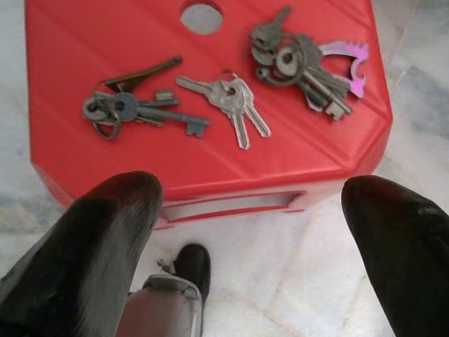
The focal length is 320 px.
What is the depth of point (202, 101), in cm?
23.3
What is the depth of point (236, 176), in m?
0.23
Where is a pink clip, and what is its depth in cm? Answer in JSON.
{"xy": [359, 52], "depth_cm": 23.7}
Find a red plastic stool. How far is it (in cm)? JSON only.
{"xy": [75, 31], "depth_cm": 24.4}
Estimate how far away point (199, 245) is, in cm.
63.5
